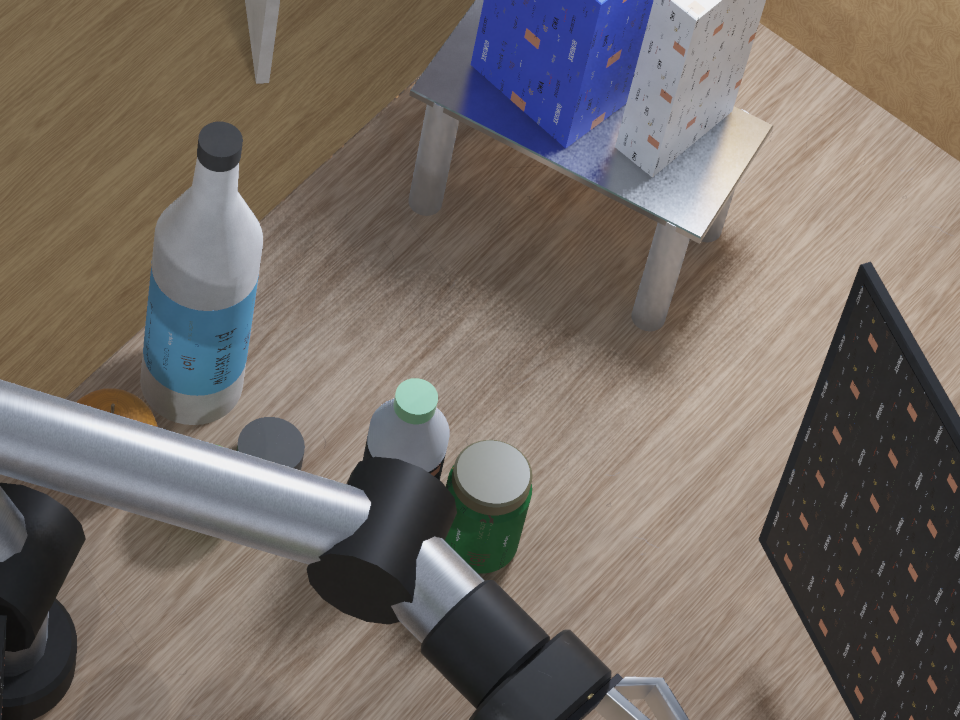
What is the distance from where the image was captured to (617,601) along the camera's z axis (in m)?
2.76

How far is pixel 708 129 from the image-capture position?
111.47 inches

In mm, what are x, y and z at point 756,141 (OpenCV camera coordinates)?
(206, -162, 2835)

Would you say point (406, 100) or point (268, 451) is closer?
point (268, 451)

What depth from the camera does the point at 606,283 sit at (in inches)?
114.85

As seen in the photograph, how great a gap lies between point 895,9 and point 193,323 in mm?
639

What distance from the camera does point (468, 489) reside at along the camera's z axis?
2685 millimetres

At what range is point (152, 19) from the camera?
4.09 meters

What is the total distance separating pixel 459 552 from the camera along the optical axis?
2737 mm

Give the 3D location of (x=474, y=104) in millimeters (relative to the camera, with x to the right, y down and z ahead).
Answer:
(-4, -189, 2820)

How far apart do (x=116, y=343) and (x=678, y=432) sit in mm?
1131

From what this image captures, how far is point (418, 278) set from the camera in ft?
9.51

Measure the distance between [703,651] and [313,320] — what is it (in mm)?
391

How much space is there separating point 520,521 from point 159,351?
0.941ft

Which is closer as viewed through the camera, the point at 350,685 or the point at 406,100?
the point at 350,685

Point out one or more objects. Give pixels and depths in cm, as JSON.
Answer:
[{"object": "bottle", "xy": [202, 289], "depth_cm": 265.3}]

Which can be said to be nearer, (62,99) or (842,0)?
(842,0)

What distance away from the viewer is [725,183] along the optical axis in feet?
9.22
